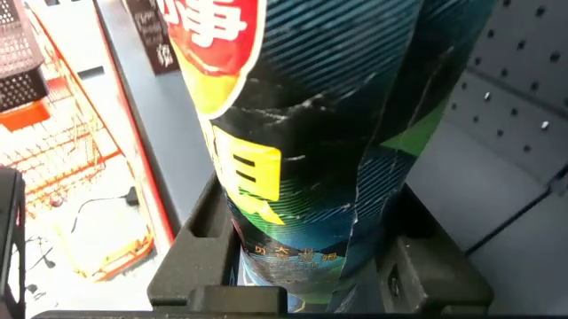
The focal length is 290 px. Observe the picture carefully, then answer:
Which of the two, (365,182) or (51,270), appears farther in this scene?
(51,270)

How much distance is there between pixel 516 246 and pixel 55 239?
1.517 metres

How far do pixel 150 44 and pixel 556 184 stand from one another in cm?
45.5

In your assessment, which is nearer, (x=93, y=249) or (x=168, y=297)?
(x=168, y=297)

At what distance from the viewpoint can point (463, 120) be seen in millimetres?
288

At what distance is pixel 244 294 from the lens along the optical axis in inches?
2.56

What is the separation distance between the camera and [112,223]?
123.9 cm

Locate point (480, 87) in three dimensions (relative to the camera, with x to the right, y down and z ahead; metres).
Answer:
(0.182, -0.066, 0.262)

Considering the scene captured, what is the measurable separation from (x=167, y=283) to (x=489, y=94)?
0.300m

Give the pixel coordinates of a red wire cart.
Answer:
[62,159]

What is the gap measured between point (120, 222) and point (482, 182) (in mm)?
1342

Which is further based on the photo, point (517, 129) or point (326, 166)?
point (517, 129)

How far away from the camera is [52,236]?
3.945 feet

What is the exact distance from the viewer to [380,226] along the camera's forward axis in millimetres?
78

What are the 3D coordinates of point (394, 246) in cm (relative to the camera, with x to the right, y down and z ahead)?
(3.3, 2.6, 8.4)

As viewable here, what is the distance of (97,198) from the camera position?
129.2 centimetres

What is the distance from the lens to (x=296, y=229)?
6.8cm

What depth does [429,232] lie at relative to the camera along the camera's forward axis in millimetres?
84
